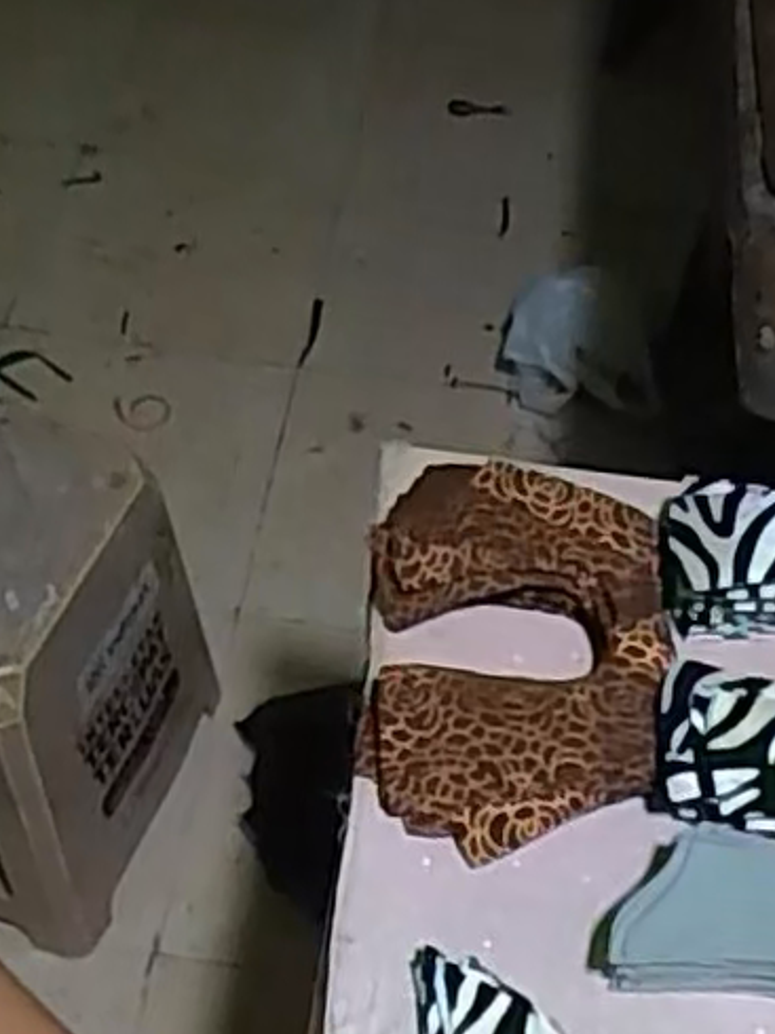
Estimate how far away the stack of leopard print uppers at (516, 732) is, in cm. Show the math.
Edges: (493, 461), (493, 862)
Physical size ~ 18.4 cm
Apparent size = 862 - 461 = 401 px
Focal length ~ 1330 px
Depth = focal length * physical size / apparent size = 1330 * 18.4 / 401 = 61.0 cm
